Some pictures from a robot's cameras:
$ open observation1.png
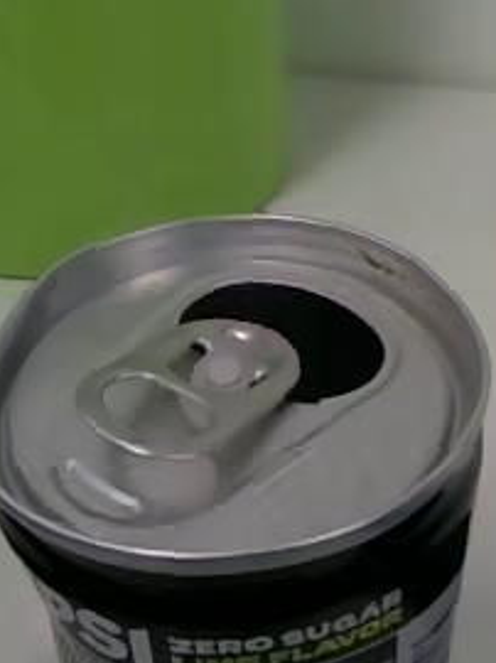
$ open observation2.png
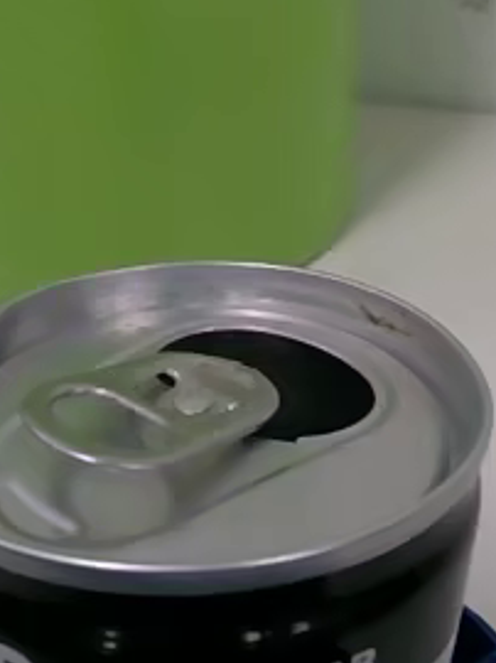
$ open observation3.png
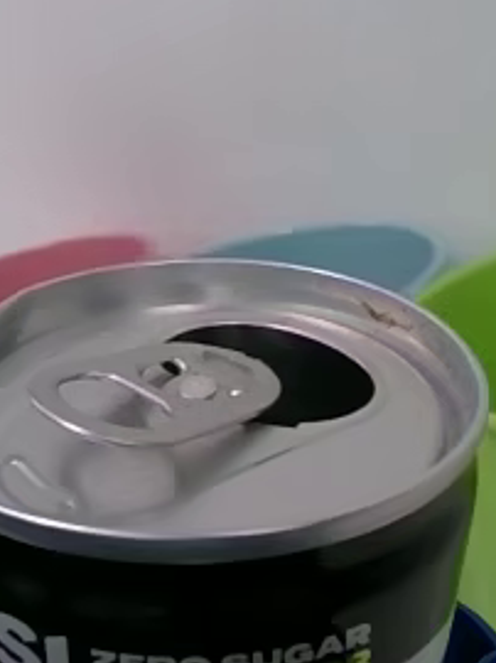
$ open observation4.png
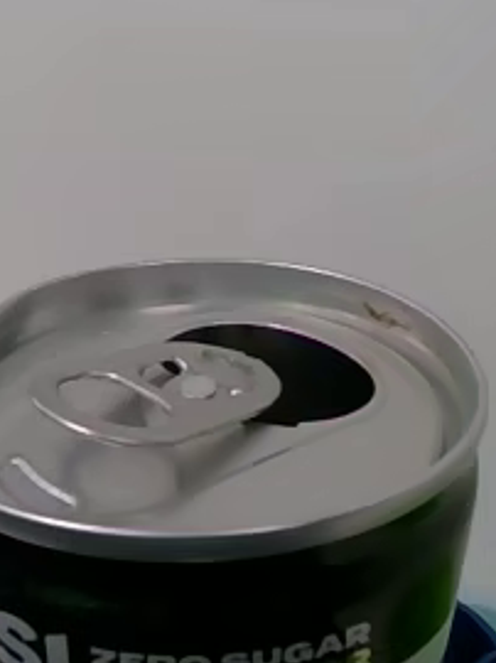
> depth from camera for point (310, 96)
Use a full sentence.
Seen from the camera, point (310, 96) lies at a depth of 32.5 centimeters.
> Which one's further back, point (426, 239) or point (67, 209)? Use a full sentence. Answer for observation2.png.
Of point (426, 239) and point (67, 209), the camera is farther from point (426, 239).
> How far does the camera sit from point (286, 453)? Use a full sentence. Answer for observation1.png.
The depth of point (286, 453) is 8.8 centimeters.
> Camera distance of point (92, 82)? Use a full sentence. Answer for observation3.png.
From where the picture was taken, point (92, 82) is about 52.7 centimeters away.
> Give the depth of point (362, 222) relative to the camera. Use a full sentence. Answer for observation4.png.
The distance between the camera and point (362, 222) comes out to 32.6 centimeters.
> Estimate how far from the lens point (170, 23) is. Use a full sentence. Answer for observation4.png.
Point (170, 23) appears at a camera distance of 35.3 centimeters.
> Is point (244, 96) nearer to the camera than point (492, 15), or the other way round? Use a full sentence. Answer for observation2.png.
Comparing how far point (492, 15) and point (244, 96) are from the camera, the nearer is point (244, 96).
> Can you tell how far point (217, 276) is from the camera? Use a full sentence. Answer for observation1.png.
Seen from the camera, point (217, 276) lies at a depth of 11.2 centimeters.
